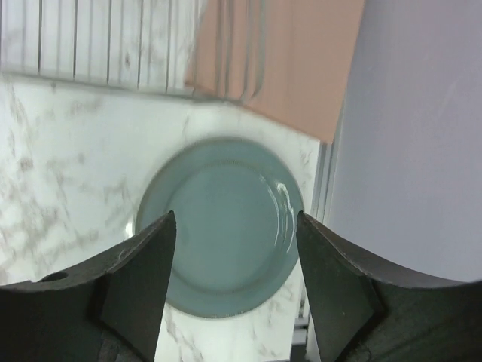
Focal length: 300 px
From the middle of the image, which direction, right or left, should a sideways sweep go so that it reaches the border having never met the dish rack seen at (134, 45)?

Right

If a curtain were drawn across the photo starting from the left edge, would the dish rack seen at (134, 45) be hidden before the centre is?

Yes

